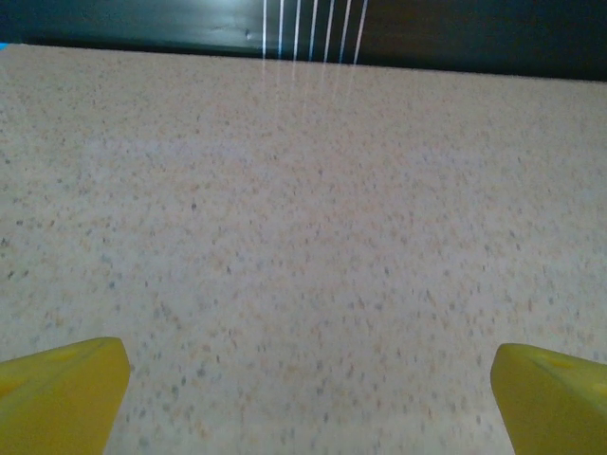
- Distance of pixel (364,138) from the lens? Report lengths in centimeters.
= 31.4
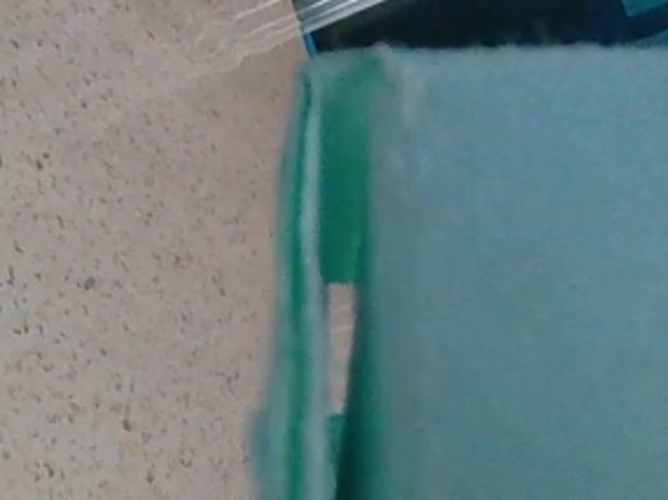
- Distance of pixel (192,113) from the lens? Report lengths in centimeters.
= 41.1
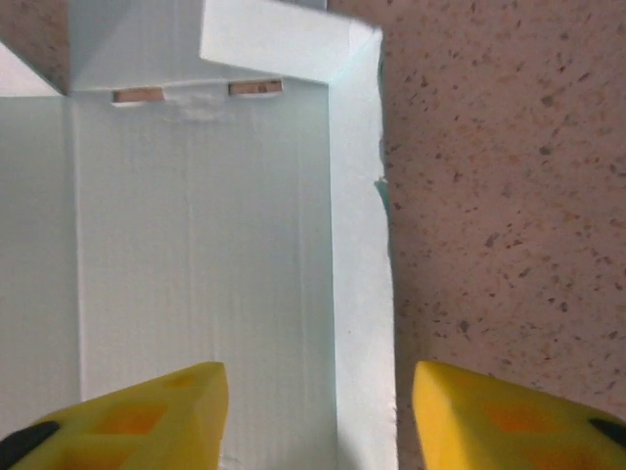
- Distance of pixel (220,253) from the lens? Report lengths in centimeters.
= 14.3
